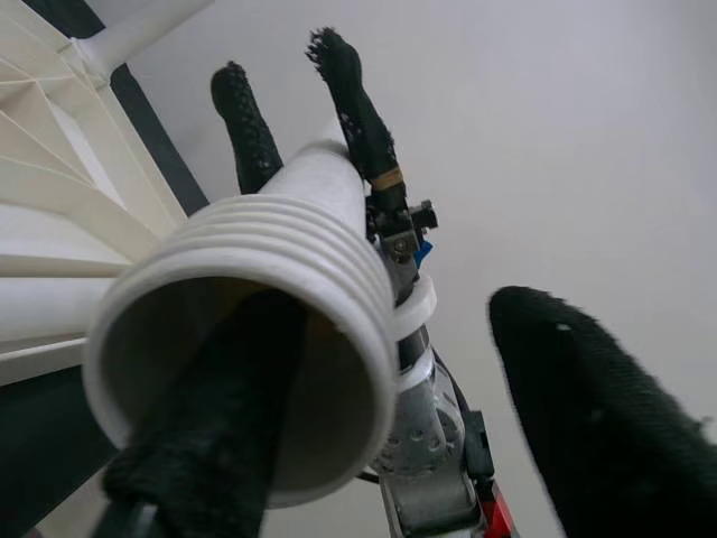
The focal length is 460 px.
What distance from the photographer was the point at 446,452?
0.268 meters

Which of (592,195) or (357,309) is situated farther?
(592,195)

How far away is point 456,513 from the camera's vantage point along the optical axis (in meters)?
0.280

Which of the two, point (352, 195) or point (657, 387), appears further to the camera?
point (352, 195)

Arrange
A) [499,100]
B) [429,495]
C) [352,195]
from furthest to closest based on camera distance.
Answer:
1. [499,100]
2. [429,495]
3. [352,195]

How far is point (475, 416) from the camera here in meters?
0.295

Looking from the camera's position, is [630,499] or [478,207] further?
[478,207]

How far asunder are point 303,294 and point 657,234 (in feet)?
2.990

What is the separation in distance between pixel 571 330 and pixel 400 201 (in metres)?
0.134

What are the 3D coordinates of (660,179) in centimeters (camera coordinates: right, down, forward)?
(52.3, -15.8, 79.6)

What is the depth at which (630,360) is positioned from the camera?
0.068 m

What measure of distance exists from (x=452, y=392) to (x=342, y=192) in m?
0.189

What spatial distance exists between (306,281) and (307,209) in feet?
0.073

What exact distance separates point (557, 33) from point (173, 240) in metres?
0.882

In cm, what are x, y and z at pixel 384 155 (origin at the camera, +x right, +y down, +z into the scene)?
(0.9, -4.8, 19.3)

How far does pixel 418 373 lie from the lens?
240 mm

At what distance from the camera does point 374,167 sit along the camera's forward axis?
193mm

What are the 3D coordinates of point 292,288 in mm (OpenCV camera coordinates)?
(-11, 3, 68)

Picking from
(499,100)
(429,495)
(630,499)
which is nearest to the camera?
(630,499)

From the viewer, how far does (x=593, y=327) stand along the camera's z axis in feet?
0.240

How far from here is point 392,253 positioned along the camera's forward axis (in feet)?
0.684

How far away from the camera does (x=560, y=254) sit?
81.2cm

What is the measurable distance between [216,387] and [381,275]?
41mm
